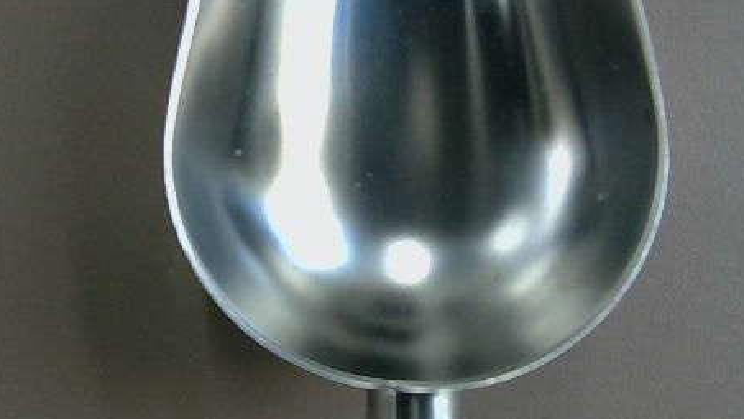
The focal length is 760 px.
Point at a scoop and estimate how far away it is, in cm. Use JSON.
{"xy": [416, 122], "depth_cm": 18.3}
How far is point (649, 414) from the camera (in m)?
0.19
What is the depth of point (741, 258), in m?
0.19
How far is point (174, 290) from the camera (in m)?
0.19
